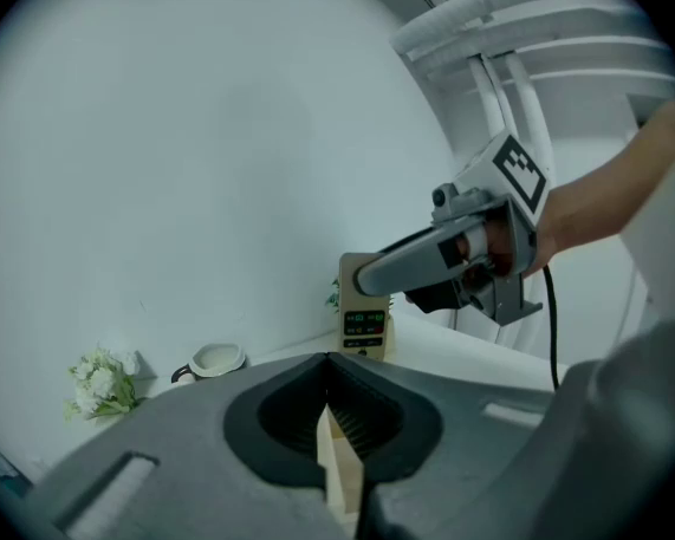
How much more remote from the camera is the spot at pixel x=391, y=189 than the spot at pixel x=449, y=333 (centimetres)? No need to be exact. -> 11 cm
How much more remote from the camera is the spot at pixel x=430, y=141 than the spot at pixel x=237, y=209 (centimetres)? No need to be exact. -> 39 cm
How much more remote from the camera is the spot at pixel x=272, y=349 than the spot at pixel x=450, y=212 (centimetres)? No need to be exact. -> 23 cm
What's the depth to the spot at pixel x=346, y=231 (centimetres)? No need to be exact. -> 45 cm
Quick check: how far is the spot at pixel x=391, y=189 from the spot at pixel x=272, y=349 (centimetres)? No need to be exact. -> 57 cm
